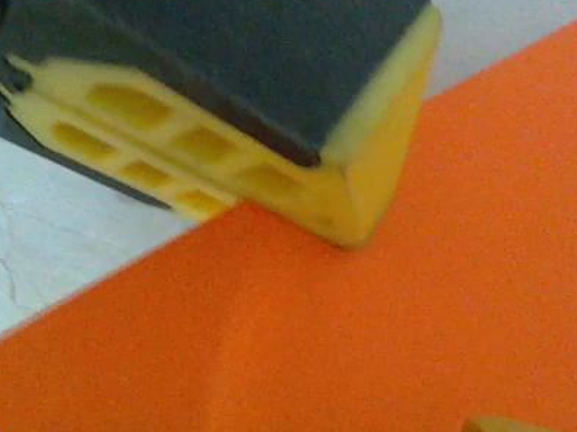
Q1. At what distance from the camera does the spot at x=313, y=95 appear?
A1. 2.8 inches

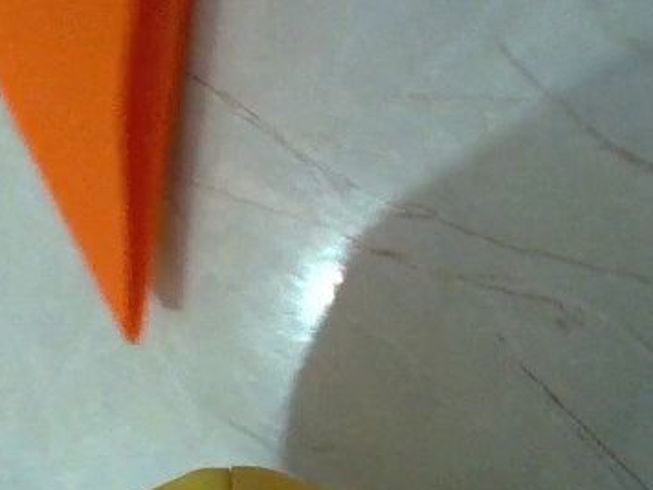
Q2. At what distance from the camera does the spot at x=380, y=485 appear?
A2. 3.7 inches

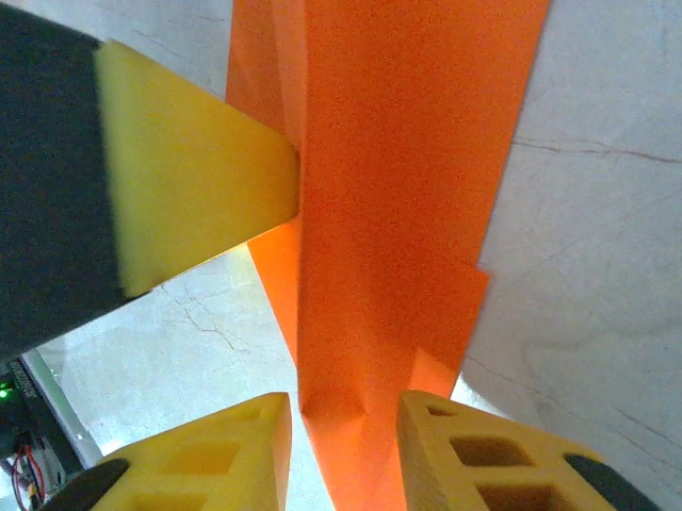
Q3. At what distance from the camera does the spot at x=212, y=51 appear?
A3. 5.6 inches

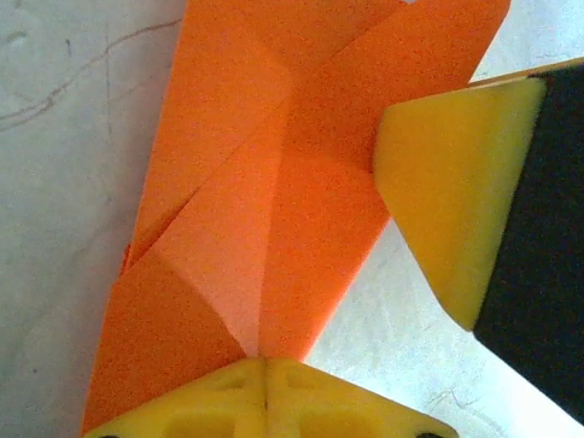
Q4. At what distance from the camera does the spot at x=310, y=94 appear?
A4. 3.2 inches

